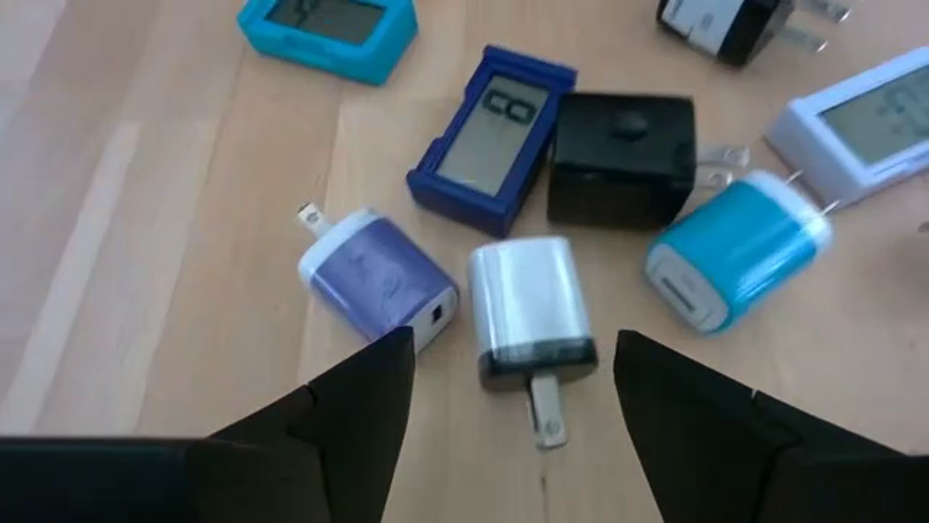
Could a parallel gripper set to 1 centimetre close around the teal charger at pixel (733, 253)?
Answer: no
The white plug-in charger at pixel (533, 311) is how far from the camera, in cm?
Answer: From the viewpoint of this photo, the white plug-in charger at pixel (533, 311) is 11.5 centimetres away.
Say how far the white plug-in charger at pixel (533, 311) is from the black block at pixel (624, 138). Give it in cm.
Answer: The black block at pixel (624, 138) lies at a distance from the white plug-in charger at pixel (533, 311) of about 5.6 centimetres.
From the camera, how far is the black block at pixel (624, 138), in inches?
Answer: The estimated depth of the black block at pixel (624, 138) from the camera is 5.1 inches.
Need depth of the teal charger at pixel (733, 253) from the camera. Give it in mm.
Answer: Along the camera's viewing axis, the teal charger at pixel (733, 253) is 118 millimetres out.
